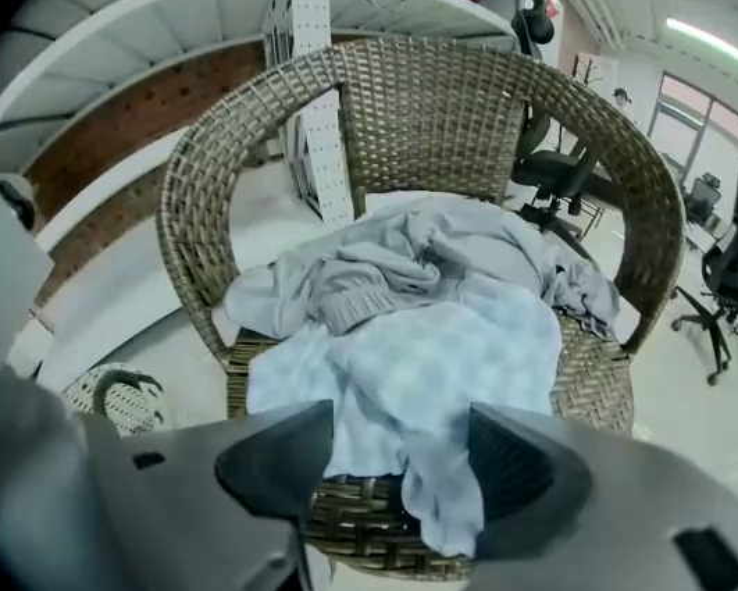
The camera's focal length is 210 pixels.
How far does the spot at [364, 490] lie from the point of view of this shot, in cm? 9.9 cm
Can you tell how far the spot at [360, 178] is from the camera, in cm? 30.2 cm
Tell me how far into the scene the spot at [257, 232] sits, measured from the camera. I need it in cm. 78.1 cm
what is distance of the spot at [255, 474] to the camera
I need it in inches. 1.8 in
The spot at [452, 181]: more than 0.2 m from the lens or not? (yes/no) yes
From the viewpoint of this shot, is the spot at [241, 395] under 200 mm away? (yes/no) yes
